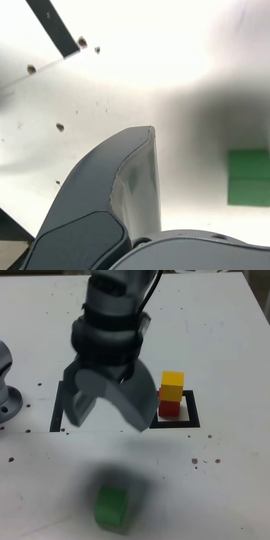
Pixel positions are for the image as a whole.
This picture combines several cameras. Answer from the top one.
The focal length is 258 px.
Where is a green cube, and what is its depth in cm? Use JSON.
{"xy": [250, 177], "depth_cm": 23.6}
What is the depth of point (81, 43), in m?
0.220
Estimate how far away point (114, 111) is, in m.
0.258
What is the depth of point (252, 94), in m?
0.217
